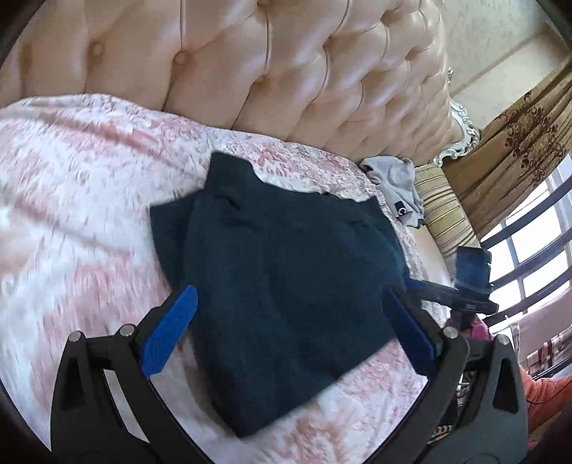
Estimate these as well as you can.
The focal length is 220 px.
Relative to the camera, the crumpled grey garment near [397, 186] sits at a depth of 27 in.
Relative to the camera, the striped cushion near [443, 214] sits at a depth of 31 in.
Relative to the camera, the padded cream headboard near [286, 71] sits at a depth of 11 in.
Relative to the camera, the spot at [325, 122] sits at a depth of 17 in.
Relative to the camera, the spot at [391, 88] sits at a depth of 16 in.
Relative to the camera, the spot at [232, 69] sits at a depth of 9 in.
